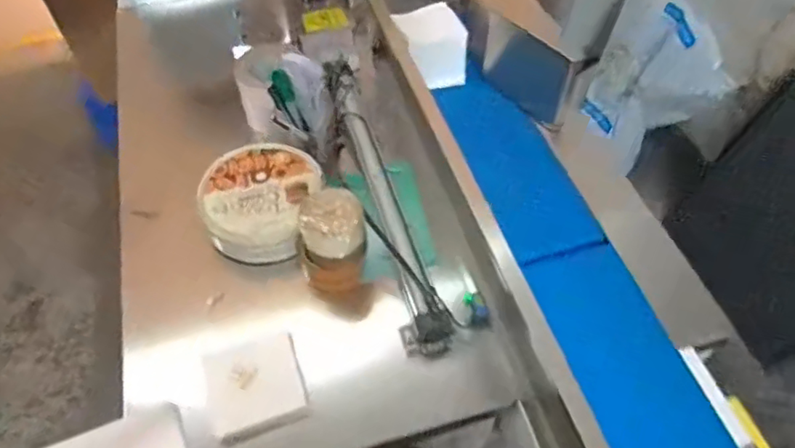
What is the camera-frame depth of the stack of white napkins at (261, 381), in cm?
71.2
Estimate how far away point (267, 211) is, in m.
0.84
